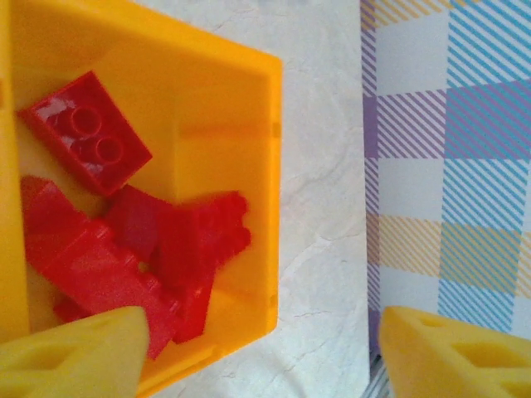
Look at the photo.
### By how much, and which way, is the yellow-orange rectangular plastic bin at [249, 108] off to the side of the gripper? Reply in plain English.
Best guess: 0.6 centimeters left.

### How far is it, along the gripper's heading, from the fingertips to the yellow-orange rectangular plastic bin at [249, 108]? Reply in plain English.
9.4 centimeters ahead.

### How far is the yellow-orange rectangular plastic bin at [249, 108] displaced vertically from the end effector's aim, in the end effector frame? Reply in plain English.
About 4.3 centimeters up.

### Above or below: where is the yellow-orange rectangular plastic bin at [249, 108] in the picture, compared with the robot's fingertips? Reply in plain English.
The yellow-orange rectangular plastic bin at [249, 108] appears above the robot's fingertips in the picture.

